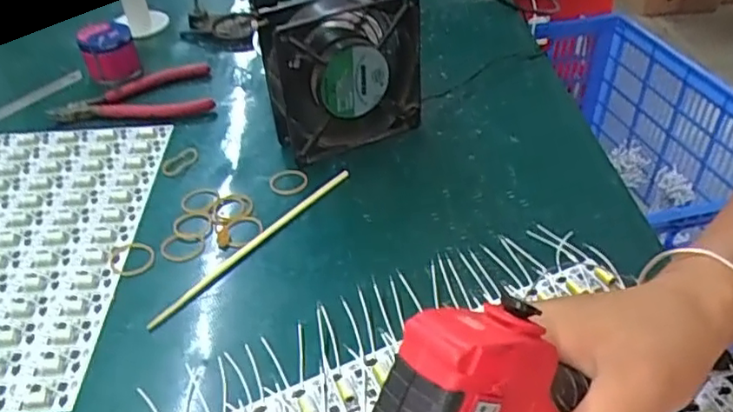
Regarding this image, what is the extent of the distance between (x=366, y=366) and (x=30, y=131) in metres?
0.411

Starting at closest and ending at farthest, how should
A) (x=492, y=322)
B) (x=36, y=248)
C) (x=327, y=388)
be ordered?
(x=492, y=322) → (x=327, y=388) → (x=36, y=248)

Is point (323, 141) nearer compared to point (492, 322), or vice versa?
point (492, 322)

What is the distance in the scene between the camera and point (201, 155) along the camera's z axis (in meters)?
0.536

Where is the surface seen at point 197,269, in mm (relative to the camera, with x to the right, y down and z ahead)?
(-116, 43, 428)

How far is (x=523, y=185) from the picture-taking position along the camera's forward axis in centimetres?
47.5

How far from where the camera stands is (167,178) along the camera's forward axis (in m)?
0.509

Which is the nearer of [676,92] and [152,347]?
[152,347]

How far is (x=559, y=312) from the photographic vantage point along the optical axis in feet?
0.797

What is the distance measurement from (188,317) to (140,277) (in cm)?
5.5

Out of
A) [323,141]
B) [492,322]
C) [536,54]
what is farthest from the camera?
[536,54]

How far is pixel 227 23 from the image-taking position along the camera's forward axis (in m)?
0.735

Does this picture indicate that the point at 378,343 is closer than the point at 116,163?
Yes

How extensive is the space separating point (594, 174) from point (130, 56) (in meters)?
0.457

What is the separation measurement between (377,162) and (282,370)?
0.700ft

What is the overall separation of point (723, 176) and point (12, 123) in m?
1.183

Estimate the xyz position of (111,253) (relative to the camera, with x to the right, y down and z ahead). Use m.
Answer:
(-0.181, 0.034, 0.442)

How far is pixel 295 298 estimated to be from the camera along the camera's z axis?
400mm

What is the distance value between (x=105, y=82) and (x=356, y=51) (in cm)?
31.2

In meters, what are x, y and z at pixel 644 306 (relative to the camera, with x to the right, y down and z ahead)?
(0.109, 0.039, 0.245)

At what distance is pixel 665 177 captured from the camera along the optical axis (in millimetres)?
1209

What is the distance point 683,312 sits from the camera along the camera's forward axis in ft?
0.771

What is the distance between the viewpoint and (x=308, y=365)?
36.0 centimetres
